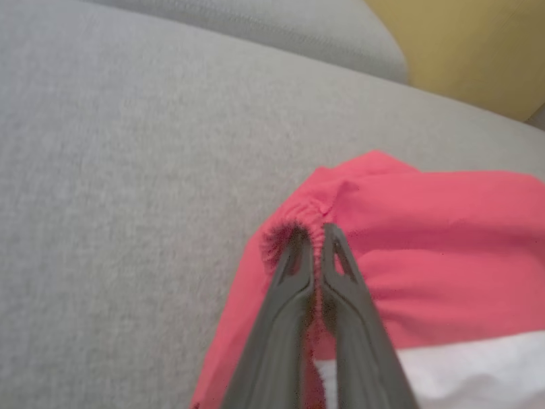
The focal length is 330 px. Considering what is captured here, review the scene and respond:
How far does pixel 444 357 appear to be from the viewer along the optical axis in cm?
8.7

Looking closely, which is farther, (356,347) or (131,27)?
(131,27)

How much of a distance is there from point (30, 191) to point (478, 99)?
700mm

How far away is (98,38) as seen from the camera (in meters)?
0.233

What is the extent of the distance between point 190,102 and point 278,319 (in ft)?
0.570

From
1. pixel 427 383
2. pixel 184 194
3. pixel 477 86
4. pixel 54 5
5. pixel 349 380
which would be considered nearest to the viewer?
pixel 349 380

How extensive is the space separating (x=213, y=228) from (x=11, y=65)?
14.6cm

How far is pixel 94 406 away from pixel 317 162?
15.9 cm

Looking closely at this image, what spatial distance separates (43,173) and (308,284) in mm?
130

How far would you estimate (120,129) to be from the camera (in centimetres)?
17.8

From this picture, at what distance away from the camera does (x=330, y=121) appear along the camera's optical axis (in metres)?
0.247

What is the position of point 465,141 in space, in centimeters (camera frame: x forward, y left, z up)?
(30.9, -19.3, 6.4)

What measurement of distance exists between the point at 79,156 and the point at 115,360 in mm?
94

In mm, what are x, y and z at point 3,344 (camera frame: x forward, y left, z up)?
(108, 82, -43)

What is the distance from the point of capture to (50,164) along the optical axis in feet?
0.503

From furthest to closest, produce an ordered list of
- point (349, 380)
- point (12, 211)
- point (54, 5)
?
1. point (54, 5)
2. point (12, 211)
3. point (349, 380)

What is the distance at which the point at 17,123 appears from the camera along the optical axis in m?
0.163

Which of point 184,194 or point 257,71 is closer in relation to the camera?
point 184,194

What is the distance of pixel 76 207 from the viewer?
0.470ft

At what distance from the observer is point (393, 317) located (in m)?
0.093

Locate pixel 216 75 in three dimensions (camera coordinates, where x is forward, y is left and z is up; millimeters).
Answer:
(245, 40, 94)

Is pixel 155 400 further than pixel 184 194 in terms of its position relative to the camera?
No

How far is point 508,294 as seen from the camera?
3.86 inches
